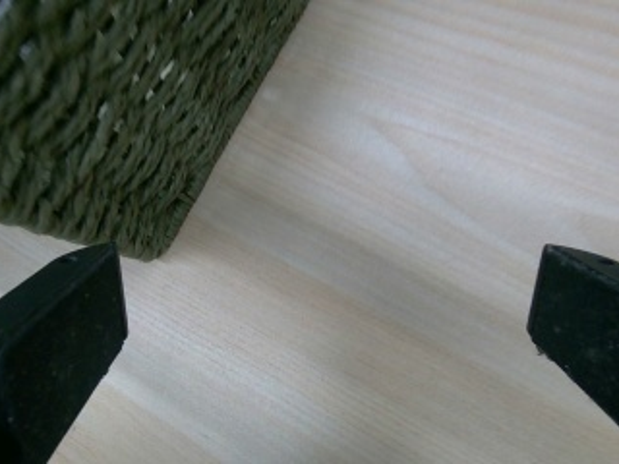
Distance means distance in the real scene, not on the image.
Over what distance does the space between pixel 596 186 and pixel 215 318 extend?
6.15 inches

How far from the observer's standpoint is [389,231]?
169 mm

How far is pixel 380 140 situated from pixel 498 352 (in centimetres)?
9.4

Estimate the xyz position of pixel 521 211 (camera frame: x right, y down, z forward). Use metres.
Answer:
(0.080, -0.008, 0.163)

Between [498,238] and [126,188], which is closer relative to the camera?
[126,188]

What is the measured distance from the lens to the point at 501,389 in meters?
0.15

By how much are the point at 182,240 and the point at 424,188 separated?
0.342ft

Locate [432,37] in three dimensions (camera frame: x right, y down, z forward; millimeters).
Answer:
(52, -82, 180)

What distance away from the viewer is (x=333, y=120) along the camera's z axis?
0.18 metres

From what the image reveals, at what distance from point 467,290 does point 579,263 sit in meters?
0.08

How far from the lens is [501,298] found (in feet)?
0.52

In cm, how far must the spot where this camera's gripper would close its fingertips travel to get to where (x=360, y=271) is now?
5.9

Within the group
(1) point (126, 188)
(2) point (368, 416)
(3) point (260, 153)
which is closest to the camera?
(1) point (126, 188)

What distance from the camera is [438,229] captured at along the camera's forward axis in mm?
167

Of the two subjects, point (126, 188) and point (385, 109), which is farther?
point (385, 109)

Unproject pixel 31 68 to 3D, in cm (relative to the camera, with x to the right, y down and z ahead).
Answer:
(-6.1, -3.6, 8.9)

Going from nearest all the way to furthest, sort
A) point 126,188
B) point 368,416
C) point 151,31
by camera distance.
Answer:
point 151,31 < point 126,188 < point 368,416

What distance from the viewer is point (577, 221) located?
160 millimetres

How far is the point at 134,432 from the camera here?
17.1cm

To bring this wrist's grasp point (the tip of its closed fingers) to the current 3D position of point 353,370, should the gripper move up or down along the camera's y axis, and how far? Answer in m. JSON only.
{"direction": "down", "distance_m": 0.047}

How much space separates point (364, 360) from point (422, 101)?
0.11 metres

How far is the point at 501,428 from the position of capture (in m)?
0.15

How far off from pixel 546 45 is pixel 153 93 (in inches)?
6.04

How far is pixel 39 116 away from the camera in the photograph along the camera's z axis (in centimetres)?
9.6

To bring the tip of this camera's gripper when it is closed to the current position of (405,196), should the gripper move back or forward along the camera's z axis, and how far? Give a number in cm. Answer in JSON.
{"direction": "forward", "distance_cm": 5.8}

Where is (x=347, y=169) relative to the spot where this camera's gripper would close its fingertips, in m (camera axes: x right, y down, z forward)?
(0.012, -0.033, 0.063)

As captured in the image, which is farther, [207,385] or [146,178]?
[207,385]
